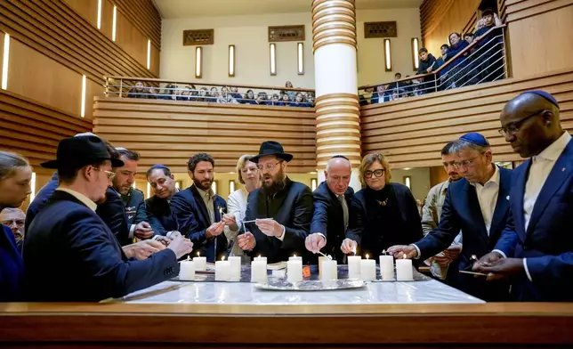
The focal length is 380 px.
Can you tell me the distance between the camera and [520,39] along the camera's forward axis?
6.88 m

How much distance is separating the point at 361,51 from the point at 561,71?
25.8 ft

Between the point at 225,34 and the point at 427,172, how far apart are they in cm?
860

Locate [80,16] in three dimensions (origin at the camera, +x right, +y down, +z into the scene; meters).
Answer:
(-4.93, -3.78, 9.02)

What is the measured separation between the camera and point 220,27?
1377cm

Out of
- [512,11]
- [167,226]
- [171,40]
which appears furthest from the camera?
[171,40]

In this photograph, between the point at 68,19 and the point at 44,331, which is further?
the point at 68,19

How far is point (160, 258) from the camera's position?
5.00 ft

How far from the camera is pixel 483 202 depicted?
2314mm

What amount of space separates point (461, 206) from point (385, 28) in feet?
41.4

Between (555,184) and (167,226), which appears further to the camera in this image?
(167,226)

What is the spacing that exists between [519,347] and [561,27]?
24.6 feet

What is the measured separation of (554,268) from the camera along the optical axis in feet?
4.69

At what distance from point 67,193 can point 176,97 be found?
882 cm

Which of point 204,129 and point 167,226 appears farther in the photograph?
point 204,129

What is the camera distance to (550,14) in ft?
21.8

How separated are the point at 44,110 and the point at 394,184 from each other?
25.7ft

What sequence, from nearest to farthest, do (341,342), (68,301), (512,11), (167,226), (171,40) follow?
1. (341,342)
2. (68,301)
3. (167,226)
4. (512,11)
5. (171,40)

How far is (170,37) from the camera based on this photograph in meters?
13.9

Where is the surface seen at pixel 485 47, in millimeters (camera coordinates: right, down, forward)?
(3933, -2508, 7457)

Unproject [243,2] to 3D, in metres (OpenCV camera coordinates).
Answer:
(-1.50, -5.97, 13.08)

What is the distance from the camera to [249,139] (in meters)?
9.81

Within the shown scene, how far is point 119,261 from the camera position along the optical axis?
139 centimetres
